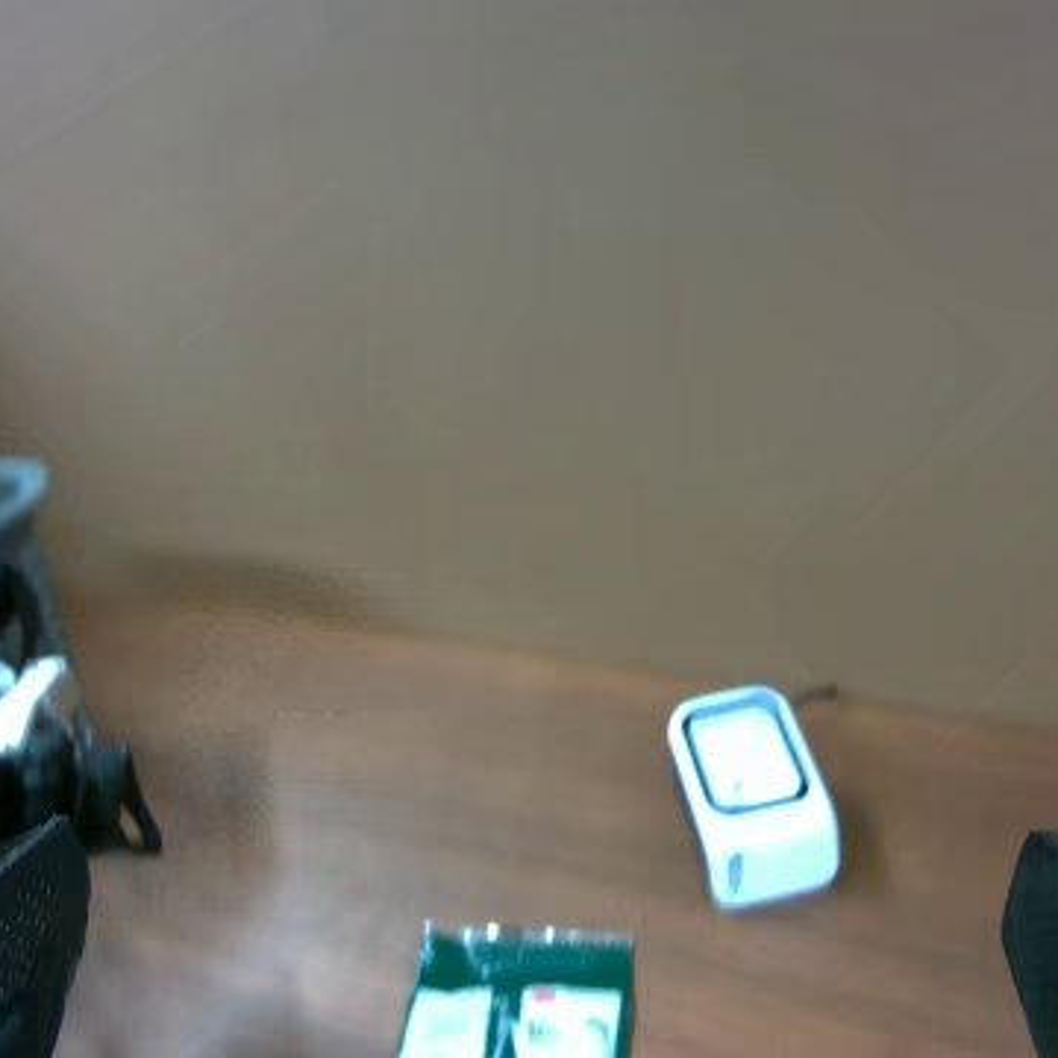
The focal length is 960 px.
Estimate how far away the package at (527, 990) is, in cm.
61.2
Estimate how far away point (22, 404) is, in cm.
100.5
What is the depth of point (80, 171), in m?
0.81
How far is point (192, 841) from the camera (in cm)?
75.6
